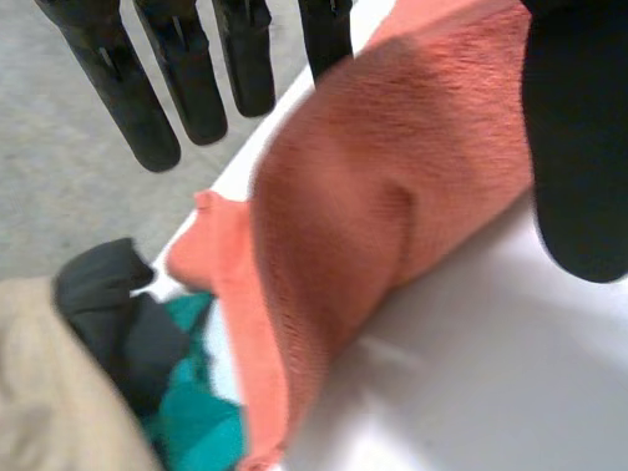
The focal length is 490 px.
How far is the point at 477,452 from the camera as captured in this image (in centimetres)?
15.8

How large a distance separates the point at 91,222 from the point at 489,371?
587 millimetres

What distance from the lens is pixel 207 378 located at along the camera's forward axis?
32.0 cm

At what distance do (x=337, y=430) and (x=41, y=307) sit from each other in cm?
19.3

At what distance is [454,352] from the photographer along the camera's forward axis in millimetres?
189

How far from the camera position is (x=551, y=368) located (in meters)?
0.158

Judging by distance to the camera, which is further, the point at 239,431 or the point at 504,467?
the point at 239,431

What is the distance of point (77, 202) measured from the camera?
24.81 inches

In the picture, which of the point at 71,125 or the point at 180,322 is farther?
the point at 71,125

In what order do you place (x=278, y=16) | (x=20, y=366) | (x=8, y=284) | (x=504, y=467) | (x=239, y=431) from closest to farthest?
(x=504, y=467)
(x=239, y=431)
(x=20, y=366)
(x=8, y=284)
(x=278, y=16)

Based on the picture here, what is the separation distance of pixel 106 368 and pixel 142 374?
2.5cm

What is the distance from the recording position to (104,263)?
35.9cm

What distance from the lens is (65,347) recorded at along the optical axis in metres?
0.268

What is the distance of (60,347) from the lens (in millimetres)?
269

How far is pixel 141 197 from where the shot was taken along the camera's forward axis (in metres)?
0.664

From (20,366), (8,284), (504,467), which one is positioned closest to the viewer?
(504,467)

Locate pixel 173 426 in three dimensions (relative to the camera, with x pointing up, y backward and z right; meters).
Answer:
(-0.101, -0.260, -0.074)

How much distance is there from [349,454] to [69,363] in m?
0.161

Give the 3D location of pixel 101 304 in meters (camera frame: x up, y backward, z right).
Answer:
(-0.043, -0.306, -0.132)

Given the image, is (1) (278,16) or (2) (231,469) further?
(1) (278,16)

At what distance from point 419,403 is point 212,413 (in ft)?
0.361

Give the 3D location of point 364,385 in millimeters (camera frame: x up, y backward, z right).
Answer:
(-65, -212, 22)
